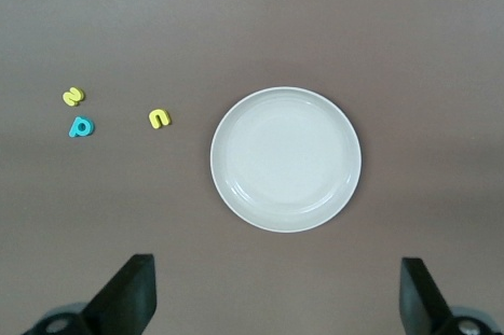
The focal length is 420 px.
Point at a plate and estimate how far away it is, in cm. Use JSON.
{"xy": [286, 153], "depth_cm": 56.6}
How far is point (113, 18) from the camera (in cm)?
55.0
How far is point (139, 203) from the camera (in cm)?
59.1
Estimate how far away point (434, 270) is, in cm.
59.3
